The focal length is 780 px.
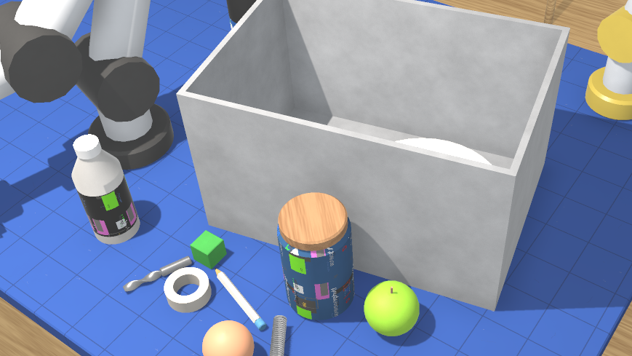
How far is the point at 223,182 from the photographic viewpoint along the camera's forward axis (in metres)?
0.951

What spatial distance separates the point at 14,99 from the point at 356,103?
0.552 meters

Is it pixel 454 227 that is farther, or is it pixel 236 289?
pixel 236 289

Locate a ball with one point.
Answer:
(228, 343)

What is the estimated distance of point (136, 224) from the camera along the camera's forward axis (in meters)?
1.024

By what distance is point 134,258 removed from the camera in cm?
99.7

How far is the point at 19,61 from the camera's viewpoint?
2.972 feet

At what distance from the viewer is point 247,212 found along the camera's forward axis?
3.191 ft

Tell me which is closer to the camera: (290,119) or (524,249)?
(290,119)

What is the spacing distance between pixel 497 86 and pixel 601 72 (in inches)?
9.22

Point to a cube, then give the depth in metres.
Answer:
(208,249), 0.961 metres

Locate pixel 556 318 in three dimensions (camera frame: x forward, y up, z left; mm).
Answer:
(891, -160, -274)

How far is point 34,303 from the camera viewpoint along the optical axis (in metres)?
0.958

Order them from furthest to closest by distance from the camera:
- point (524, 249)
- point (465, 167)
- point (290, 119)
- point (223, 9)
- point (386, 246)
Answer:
point (223, 9) → point (524, 249) → point (386, 246) → point (290, 119) → point (465, 167)

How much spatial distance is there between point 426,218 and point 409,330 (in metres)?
0.129

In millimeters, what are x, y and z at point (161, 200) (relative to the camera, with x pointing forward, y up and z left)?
(1067, -31, 210)

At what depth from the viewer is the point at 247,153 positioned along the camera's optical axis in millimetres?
894

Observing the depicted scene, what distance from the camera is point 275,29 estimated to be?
1.053m

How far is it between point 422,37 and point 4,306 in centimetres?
137.7

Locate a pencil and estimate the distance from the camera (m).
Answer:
(241, 300), 0.927 m
